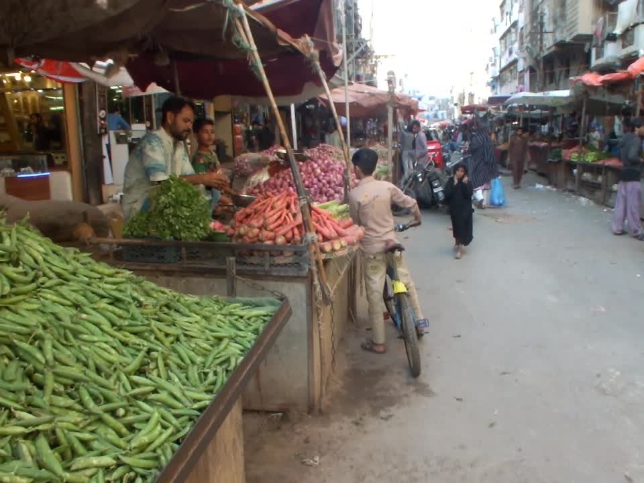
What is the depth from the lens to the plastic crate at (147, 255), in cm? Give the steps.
Opposite edges: (121, 253), (180, 254)
Real span across the line of sight ≈ 40.6 cm
Span in the image = sqrt((180 - 121)^2 + (254 - 253)^2) = 59 px
Focal length ≈ 580 px
Distance = focal length * real span / span in the image = 580 * 40.6 / 59 = 399.1 cm
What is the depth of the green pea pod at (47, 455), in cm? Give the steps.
Opposite edges: (36, 436), (61, 477)
Real span across the line of sight ≈ 13.8 cm
Span in the image = sqrt((61 - 36)^2 + (477 - 436)^2) = 48 px
Distance = focal length * real span / span in the image = 580 * 13.8 / 48 = 166.8 cm
